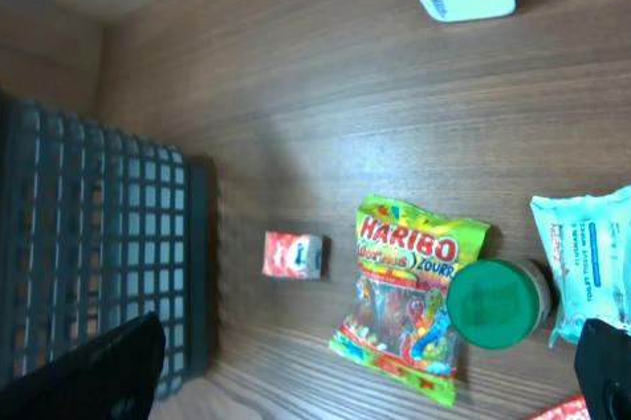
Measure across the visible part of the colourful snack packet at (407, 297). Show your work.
Physical span ≈ 16.7 cm
Edges: (391, 377), (425, 211)
Span in pixels = √((425 − 391)² + (377 − 211)²) = 169 px
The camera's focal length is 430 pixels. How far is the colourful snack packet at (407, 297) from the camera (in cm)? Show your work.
Depth = focal length × physical span / span in pixels = 430 × 16.7 / 169 = 42.5 cm
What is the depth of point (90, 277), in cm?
47.9
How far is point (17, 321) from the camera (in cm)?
40.8
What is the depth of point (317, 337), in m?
0.507
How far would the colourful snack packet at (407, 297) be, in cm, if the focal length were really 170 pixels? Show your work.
Depth = focal length × physical span / span in pixels = 170 × 16.7 / 169 = 16.8 cm
